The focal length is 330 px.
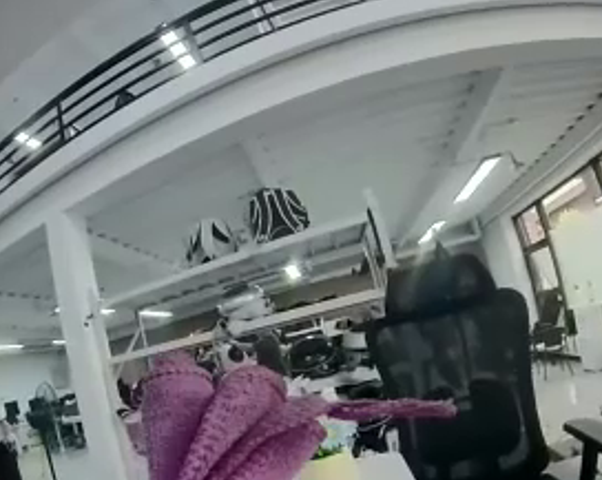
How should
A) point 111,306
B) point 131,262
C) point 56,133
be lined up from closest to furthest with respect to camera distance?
point 111,306 < point 56,133 < point 131,262

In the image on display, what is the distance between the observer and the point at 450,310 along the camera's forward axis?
1059 mm

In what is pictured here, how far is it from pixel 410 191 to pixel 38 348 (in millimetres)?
6158

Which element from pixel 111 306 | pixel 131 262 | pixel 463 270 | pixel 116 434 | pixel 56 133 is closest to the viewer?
pixel 463 270

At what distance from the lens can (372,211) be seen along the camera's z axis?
191.8 centimetres

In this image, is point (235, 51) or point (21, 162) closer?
point (235, 51)

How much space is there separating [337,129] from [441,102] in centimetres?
90.6

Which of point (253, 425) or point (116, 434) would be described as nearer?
point (253, 425)

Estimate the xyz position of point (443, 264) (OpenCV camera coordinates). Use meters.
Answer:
(0.455, 0.061, 1.106)

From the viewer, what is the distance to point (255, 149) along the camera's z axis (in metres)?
2.63

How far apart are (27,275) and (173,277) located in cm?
262.8

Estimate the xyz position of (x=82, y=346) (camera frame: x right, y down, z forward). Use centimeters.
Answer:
(-145.4, 65.8, 184.4)

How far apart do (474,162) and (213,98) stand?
2.87 m

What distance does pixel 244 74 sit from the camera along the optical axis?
82.37 inches

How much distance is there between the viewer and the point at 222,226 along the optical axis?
218.7 cm

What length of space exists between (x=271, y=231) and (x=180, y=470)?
1.93 m

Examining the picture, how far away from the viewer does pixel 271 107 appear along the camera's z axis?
6.753ft

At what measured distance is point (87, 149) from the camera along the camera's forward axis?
2.11 metres

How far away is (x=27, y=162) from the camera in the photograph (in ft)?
8.72

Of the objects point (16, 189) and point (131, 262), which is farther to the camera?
point (131, 262)

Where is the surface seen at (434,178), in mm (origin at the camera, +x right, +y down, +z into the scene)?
(1604, -774, 4274)

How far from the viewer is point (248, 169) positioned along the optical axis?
3.10 meters

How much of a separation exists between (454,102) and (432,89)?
36.1 centimetres
